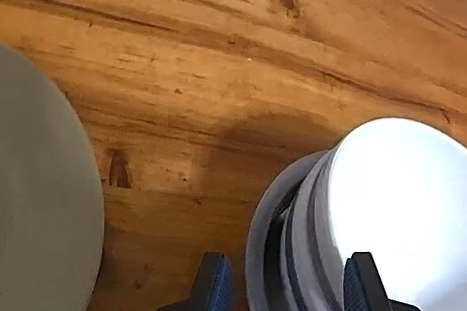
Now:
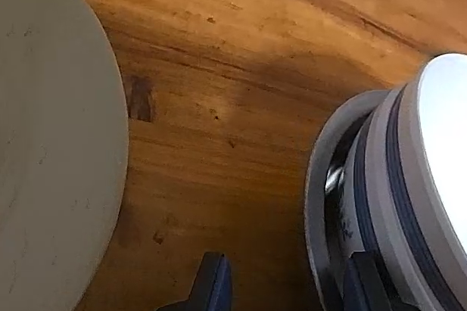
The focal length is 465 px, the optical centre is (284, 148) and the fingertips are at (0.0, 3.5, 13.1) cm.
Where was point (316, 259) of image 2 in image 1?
[257, 307]
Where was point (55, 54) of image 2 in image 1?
[43, 144]
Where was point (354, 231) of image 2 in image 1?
[286, 279]
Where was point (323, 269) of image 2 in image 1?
out of view
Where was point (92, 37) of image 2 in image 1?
[71, 129]
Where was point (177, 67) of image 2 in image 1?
[149, 138]
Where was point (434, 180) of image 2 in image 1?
[336, 246]
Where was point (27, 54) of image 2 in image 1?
[21, 144]
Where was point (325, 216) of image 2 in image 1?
[266, 269]
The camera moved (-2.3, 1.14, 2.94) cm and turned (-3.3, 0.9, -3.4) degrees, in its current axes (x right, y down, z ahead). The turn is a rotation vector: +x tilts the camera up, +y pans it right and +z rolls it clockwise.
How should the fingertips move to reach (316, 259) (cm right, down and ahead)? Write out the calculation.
Same point in image 1: (257, 307)
Lens distortion: small
Without the rotation = (257, 307) rotated by (3.3, -0.9, 3.4) degrees = (242, 276)
Shift in x = 242 - 316 = -74 px
Pixels from centre = 242 - 284 = -42 px
Depth = (focal length × move right - pixels from centre × move ahead) / shift = (465 × (-2.3) - (-42) × 2.94) / (-74) = (-1069.5 - (-123.48)) / (-74) = -946.02 / (-74) = 12.8 cm
Right of the camera = (x - centre x) × depth / focal length = (316 - 284) × 12.8 / 465 = 0.9 cm
Down from the camera = (y - centre y) × depth / focal length = (259 - 148) × 12.8 / 465 = 3.1 cm
Offset = (right, down, depth) - fingertips = (0.9, 3.1, 12.8) - (0.0, 3.5, 13.1) = (0.9, -0.4, -0.3) cm
Between the fingers? yes
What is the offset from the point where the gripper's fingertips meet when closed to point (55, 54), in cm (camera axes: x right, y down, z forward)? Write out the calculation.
Same point in image 1: (43, 144)
Lens distortion: too large to triangulate
Depth by eye ≈ 11.8 cm
Right of the camera ≈ -6.5 cm
Down from the camera ≈ -2.7 cm
Offset = (right, down, depth) - fingertips = (-6.5, -2.7, 11.8) - (0.0, 3.5, 13.1) = (-6.5, -6.2, -1.3) cm
Between the fingers? no
